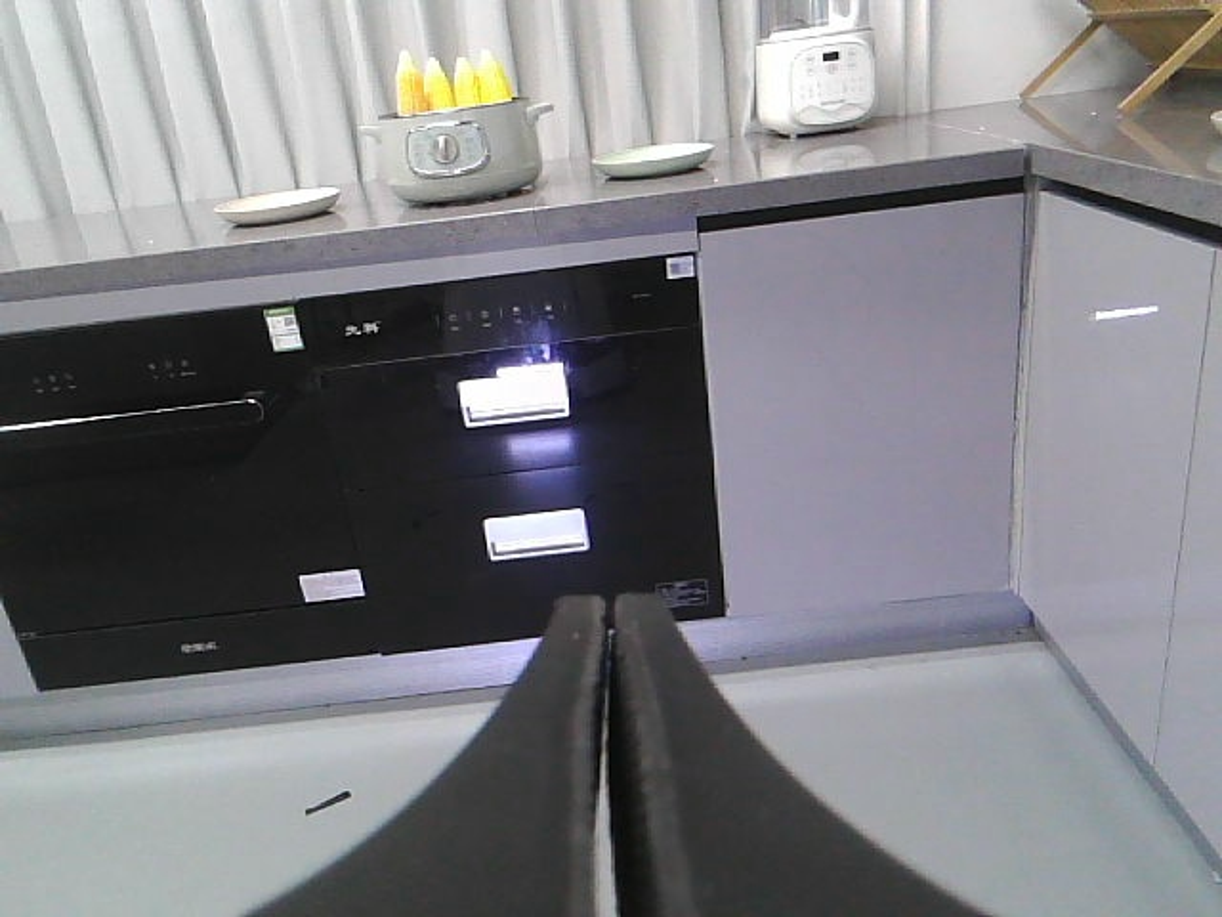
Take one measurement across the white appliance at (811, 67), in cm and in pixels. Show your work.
Real size ≈ 21.2 cm
Endpoints: (757, 67), (875, 67)
Apparent size = 875 - 757 = 118 px
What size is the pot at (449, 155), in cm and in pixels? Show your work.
Real size ≈ 24.8 cm
Endpoints: (378, 165), (537, 143)
Apparent size = sqrt((537 - 378)^2 + (165 - 143)^2) = 161 px
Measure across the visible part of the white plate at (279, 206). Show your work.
Real size ≈ 18.0 cm
Endpoints: (219, 215), (336, 198)
Apparent size = sqrt((336 - 219)^2 + (215 - 198)^2) = 118 px
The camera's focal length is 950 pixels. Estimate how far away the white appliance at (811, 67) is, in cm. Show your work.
Distance = focal length * real size / apparent size = 950 * 21.2 / 118 = 170.7 cm
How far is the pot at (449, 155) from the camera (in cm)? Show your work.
Distance = focal length * real size / apparent size = 950 * 24.8 / 161 = 146.3 cm
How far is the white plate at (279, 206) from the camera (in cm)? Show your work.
Distance = focal length * real size / apparent size = 950 * 18.0 / 118 = 144.9 cm
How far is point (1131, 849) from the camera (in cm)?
118.7
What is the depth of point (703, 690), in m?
0.093
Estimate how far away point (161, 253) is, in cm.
135.3
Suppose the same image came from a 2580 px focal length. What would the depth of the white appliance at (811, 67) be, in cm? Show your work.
Distance = focal length * real size / apparent size = 2580 * 21.2 / 118 = 463.5 cm
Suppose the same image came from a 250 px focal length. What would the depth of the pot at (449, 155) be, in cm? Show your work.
Distance = focal length * real size / apparent size = 250 * 24.8 / 161 = 38.5 cm
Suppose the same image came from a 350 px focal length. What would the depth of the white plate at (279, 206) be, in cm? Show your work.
Distance = focal length * real size / apparent size = 350 * 18.0 / 118 = 53.4 cm
